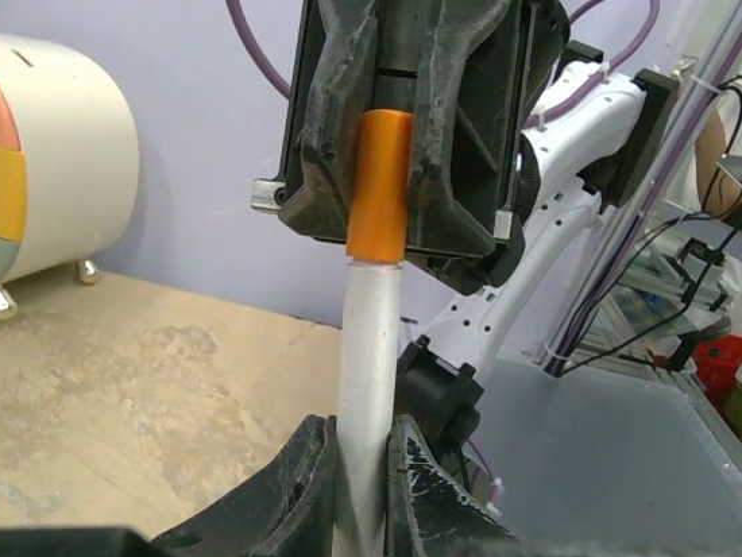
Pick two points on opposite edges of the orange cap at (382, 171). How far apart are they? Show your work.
Actual size ≈ 2.9 cm
Opposite edges: (374, 260), (388, 109)
Apparent size = √((388 - 374)² + (260 - 109)²) = 152 px
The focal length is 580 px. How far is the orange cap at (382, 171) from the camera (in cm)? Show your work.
Depth = focal length · actual size / apparent size = 580 · 2.9 / 152 = 11.1 cm
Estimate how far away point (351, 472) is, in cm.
12.8
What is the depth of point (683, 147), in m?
0.681
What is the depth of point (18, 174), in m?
0.492
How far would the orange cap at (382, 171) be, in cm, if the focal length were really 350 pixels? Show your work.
Depth = focal length · actual size / apparent size = 350 · 2.9 / 152 = 6.7 cm
